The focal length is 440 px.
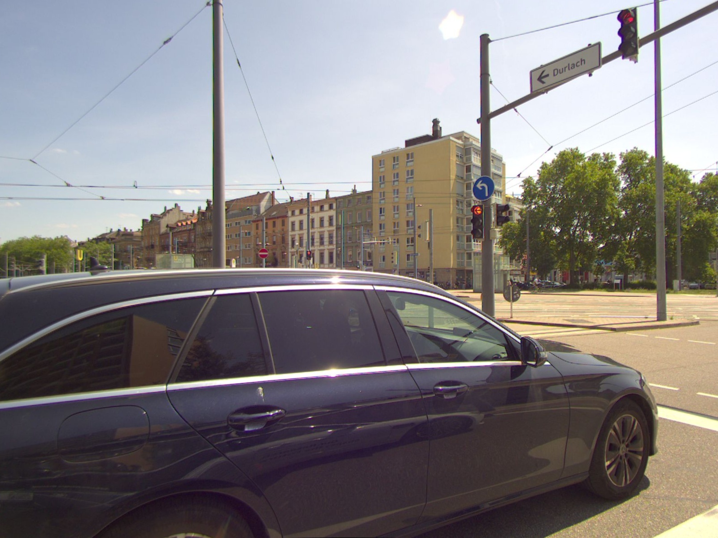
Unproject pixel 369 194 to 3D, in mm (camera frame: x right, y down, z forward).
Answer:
(1856, -12719, 79184)

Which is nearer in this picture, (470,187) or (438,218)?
(470,187)

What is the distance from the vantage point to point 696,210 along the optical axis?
64.2 m

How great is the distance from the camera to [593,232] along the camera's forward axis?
73044 mm

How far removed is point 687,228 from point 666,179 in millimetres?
10531

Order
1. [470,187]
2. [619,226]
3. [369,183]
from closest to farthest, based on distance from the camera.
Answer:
[470,187], [619,226], [369,183]

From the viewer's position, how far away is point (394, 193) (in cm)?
7632

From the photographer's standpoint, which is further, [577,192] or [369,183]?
[369,183]

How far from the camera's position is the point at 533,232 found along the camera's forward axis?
65.7m

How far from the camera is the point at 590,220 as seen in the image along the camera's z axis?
203ft

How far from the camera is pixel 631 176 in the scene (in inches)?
2539

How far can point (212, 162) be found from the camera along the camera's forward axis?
9.02m

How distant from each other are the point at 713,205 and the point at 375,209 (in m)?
53.8

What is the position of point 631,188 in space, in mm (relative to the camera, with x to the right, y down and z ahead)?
(37391, -10646, 61991)

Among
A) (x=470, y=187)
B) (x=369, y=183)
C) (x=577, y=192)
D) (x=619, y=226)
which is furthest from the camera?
(x=369, y=183)

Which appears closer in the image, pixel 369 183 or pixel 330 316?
pixel 330 316

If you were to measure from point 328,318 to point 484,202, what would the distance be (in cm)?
7597

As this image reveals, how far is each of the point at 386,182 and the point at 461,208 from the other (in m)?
13.5

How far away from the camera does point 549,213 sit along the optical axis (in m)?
65.6

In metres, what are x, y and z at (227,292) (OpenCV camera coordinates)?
(-0.58, 0.10, 1.92)

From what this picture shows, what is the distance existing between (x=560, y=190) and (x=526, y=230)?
7186 millimetres

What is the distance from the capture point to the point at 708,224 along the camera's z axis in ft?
207

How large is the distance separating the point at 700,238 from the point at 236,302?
80.6 meters
